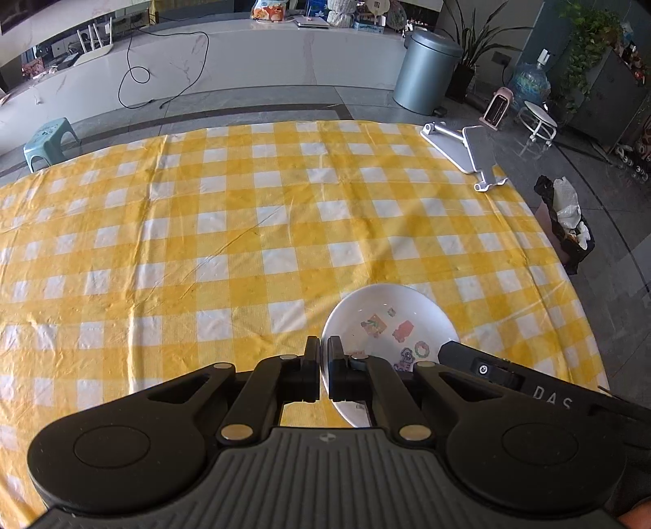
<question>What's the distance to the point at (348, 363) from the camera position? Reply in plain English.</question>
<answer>The depth of the point at (348, 363) is 115 millimetres.</answer>
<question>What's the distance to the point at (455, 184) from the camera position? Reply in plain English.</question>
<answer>The depth of the point at (455, 184) is 386 millimetres.</answer>
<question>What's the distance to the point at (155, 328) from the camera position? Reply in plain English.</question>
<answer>The depth of the point at (155, 328) is 230 millimetres.</answer>
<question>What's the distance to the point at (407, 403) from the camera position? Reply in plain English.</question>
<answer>The depth of the point at (407, 403) is 72 millimetres.</answer>
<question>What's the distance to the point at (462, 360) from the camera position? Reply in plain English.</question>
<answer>The depth of the point at (462, 360) is 165 millimetres.</answer>
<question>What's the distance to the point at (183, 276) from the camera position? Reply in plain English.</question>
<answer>The depth of the point at (183, 276) is 260 millimetres.</answer>
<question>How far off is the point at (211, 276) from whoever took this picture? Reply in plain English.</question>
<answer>The distance from the camera to the point at (211, 276) comes out to 264 millimetres.</answer>
